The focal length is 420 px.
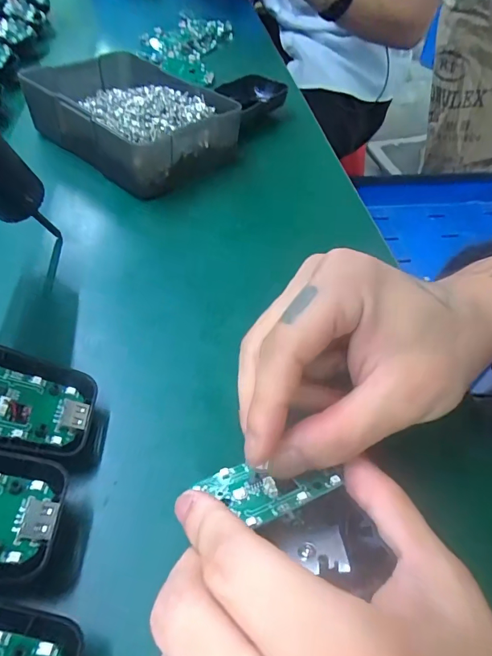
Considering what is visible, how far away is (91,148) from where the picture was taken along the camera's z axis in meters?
0.337

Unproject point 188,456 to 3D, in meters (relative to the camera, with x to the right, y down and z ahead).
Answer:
(-0.027, 0.060, 0.197)

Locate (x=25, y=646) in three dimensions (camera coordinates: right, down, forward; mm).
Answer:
(-70, 101, 134)

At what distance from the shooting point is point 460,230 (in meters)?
0.933

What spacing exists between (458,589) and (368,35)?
34.21 inches

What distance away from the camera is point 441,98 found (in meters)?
1.159

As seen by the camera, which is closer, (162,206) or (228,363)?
(228,363)

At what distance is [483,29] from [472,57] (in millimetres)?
58

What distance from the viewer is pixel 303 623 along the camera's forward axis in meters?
0.099

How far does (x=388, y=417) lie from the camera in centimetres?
16.0

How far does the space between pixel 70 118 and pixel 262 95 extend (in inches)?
8.33

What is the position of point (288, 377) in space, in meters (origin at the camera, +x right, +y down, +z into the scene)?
(0.016, 0.019, 0.157)

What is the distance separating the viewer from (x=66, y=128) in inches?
13.58

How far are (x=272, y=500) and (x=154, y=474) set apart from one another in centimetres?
5.9

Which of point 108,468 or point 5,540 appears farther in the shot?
point 108,468

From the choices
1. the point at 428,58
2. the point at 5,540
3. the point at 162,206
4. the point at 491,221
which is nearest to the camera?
the point at 5,540

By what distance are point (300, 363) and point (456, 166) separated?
1358 mm

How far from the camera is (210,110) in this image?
0.364 metres

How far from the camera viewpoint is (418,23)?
74.8 cm

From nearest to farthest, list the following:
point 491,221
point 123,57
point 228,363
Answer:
point 228,363
point 123,57
point 491,221

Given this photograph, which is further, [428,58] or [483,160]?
[428,58]

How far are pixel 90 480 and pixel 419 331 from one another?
15.5 cm

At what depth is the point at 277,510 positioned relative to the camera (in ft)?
0.525
